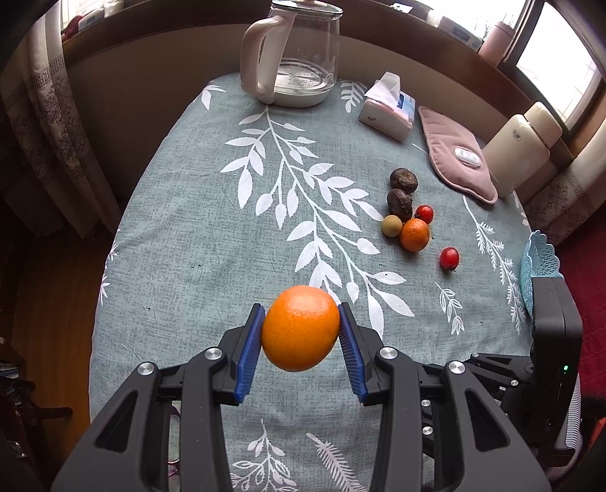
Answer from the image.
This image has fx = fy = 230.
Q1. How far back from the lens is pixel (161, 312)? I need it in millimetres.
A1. Maybe 184 millimetres.

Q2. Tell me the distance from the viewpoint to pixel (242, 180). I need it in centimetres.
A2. 25.7 centimetres or so.

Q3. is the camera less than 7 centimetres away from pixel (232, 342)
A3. no

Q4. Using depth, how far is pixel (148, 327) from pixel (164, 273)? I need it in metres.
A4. My estimate is 0.056 metres.

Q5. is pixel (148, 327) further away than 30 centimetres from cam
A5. no

